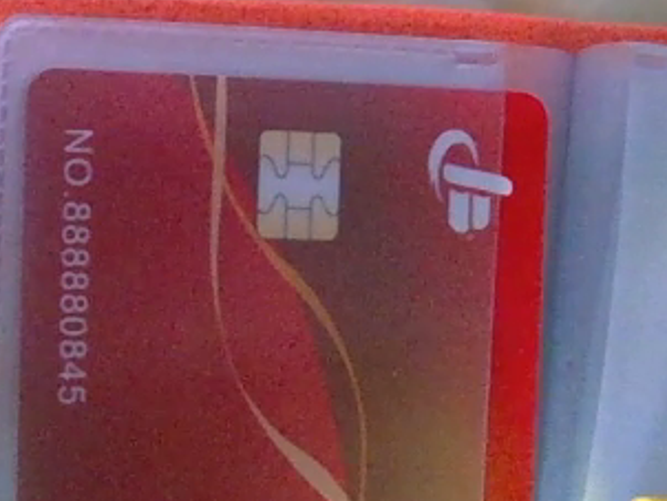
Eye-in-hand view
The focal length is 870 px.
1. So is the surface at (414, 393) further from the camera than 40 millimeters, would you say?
Yes
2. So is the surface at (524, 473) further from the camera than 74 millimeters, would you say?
Yes
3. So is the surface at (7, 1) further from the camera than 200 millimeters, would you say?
No
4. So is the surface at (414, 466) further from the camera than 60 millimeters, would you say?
Yes
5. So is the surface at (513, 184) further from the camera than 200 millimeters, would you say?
No
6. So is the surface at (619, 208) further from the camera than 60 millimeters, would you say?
Yes
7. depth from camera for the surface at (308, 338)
Its depth is about 89 millimeters.
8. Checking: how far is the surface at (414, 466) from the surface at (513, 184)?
31 millimeters
